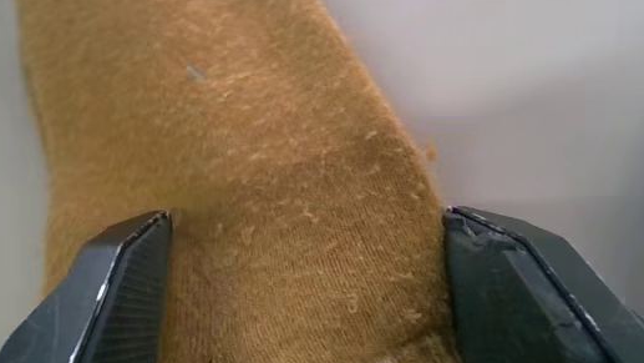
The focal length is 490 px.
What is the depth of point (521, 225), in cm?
8.1
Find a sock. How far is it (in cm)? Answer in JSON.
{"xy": [198, 87], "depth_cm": 10.4}
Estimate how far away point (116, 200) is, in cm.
10.5
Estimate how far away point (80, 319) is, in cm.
6.4
